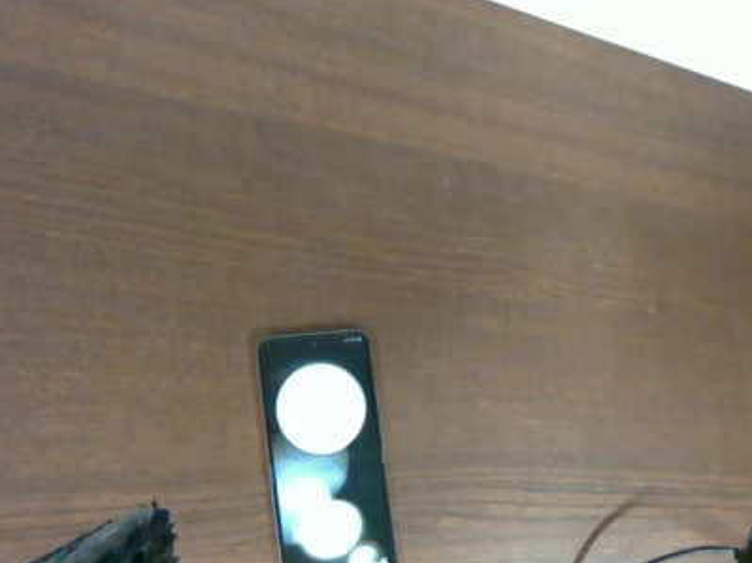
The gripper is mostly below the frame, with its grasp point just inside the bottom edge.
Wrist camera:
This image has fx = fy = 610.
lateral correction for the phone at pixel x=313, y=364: left
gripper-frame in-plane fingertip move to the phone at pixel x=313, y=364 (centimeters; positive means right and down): (-9.8, 11.5)
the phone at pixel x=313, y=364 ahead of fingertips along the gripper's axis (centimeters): 27.1
